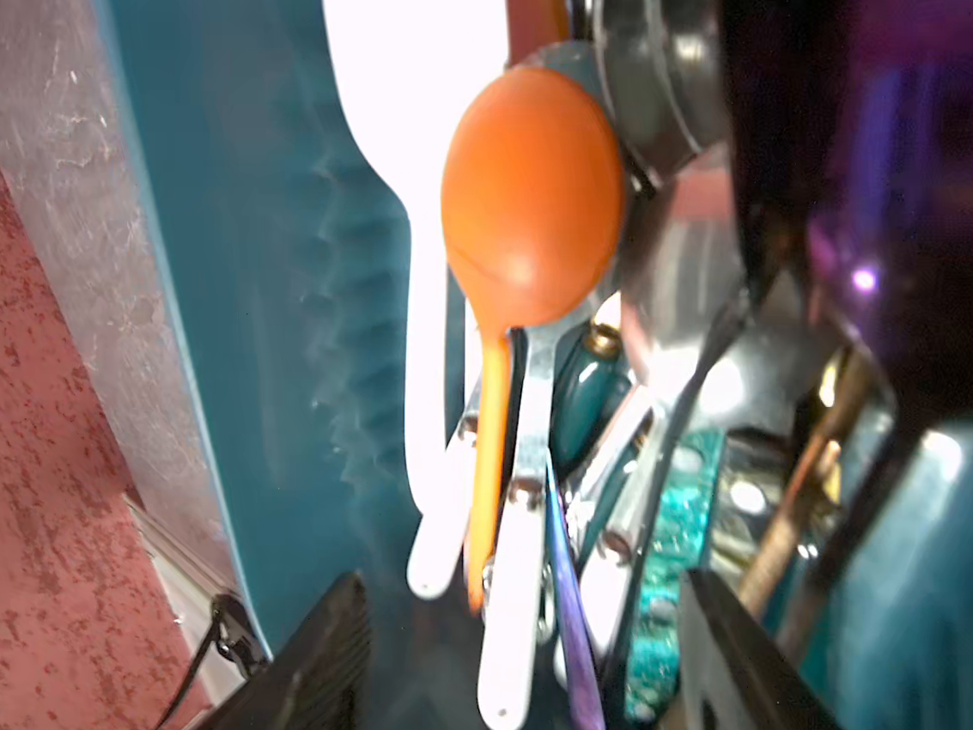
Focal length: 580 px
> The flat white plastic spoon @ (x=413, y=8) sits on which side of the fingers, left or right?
Left.
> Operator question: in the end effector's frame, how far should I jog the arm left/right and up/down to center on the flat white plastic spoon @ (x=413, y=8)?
It's 2.2 cm to the left and 8.2 cm up in the gripper's frame.
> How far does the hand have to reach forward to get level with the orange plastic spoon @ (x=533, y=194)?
3.1 cm along the approach axis.
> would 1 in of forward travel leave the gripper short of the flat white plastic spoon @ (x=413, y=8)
yes
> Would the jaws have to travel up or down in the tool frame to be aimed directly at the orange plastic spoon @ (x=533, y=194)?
In the gripper frame, pointing straight at the orange plastic spoon @ (x=533, y=194) requires the gripper to move up.
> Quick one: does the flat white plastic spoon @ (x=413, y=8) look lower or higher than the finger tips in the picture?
The flat white plastic spoon @ (x=413, y=8) is higher in the picture.
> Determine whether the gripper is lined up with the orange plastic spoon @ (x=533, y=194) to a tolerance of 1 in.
no
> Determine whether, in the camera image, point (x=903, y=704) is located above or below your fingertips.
In the camera image, point (x=903, y=704) is below the fingertips.
